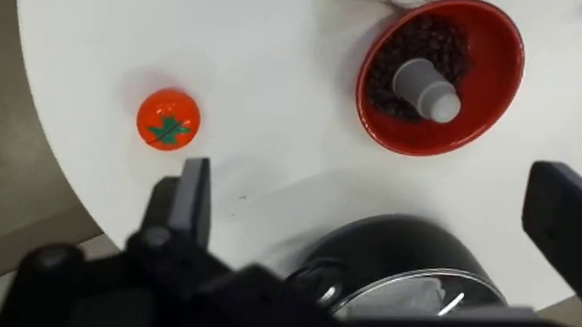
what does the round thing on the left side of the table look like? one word tomato
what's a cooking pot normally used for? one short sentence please it's used for cooking food like soups, stews or pasta on a stove.
Would the object @ (423, 89) go between two walls 0.03m apart? Return a boolean. false
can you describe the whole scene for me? it's a view looking down at a white table with a rounded edge, with dark gripper parts showing at the bottom and right. on the table there's a red and green toy-like item, a red container holding small dark pieces and a grey object, and a shiny black rounded vessel near the bottom.
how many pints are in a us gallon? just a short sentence there are 8 pints in a us gallon.
